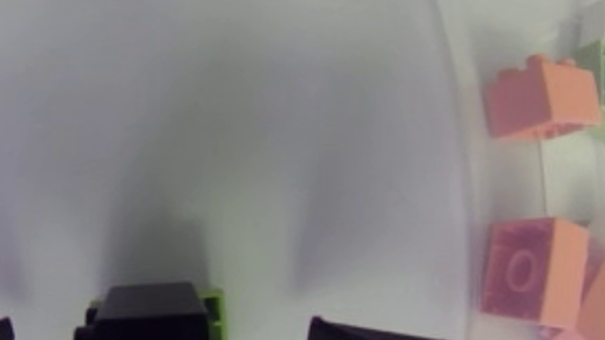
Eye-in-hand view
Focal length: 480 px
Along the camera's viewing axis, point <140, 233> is 13 centimetres out.
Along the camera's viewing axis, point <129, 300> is 8 centimetres out.
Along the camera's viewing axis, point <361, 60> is 16 centimetres out.
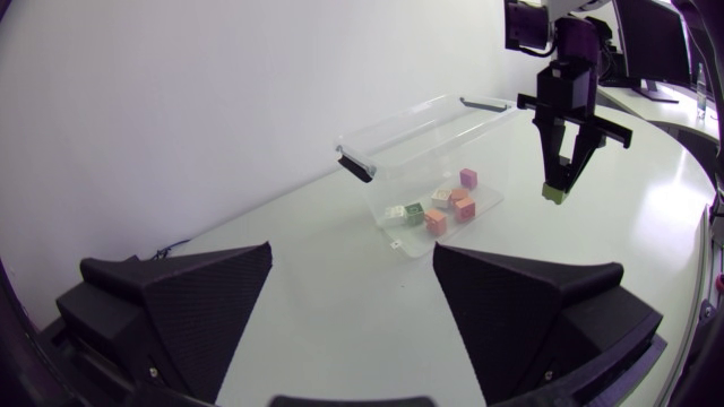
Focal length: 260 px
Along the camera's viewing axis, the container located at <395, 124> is 46 centimetres out.
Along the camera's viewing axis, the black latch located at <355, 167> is 35 centimetres out.
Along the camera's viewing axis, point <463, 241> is 38 centimetres out.
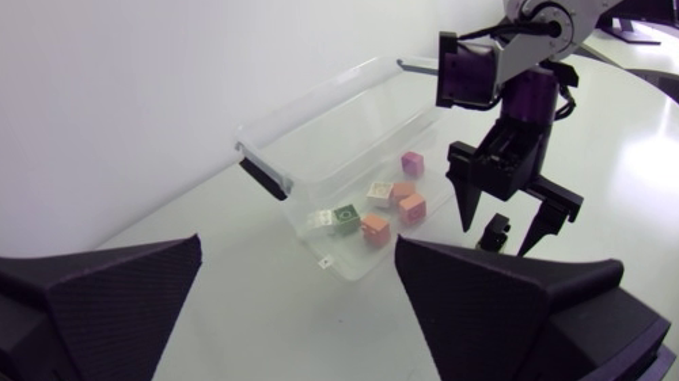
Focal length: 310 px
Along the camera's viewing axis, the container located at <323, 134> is 43 centimetres out.
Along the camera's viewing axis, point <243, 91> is 62 centimetres out.
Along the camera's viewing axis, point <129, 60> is 44 centimetres out.
